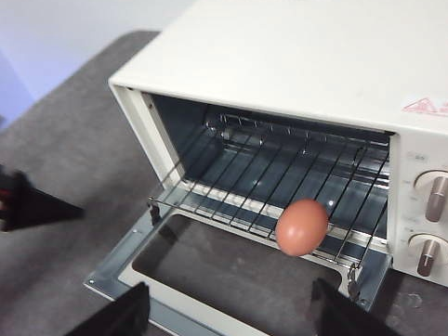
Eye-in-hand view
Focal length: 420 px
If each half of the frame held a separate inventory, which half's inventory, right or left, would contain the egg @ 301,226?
right
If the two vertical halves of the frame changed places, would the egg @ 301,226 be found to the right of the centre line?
no
